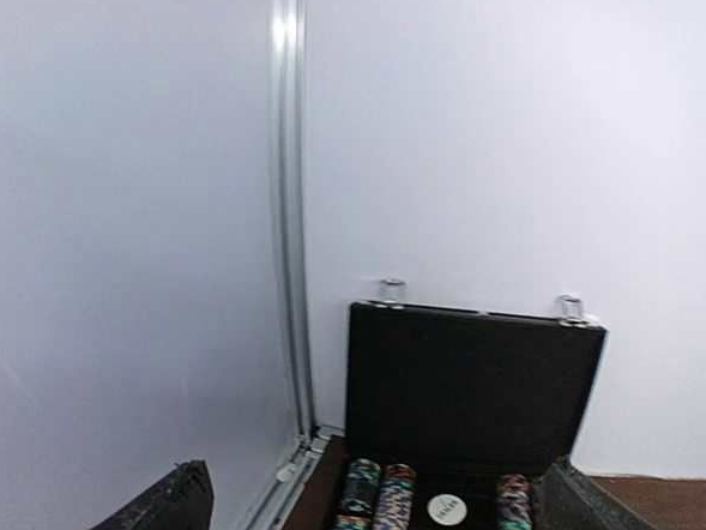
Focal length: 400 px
Please tell me the depth of the point at 54,223 as seen from the camera. (Unit: cm) Round it. Digits only.
20
Is the point at 330,172 at less than 20 centimetres from the camera?
no
Tell me if the point at 650,191 is farther away than the point at 469,408.
no
What is the depth separation between the point at 139,288 and the point at 293,128, the farther of the two? (Unit: cm) Round it. Digits only.
16
What depth does the camera see the point at 530,511 at? (Unit: cm) Round it. Digits only.
38
